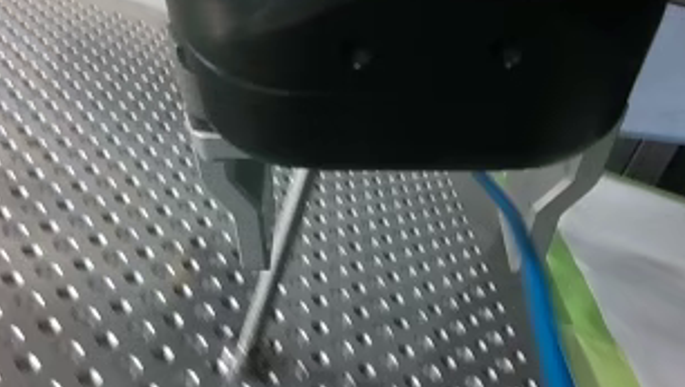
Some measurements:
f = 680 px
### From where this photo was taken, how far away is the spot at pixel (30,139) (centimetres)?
34.8 cm

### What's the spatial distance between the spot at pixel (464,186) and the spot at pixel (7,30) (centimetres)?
33.9 cm

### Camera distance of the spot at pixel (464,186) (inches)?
19.9 in

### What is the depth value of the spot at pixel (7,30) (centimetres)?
47.2 cm

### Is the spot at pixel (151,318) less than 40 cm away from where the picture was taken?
yep

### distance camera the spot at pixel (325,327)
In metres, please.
0.293 m

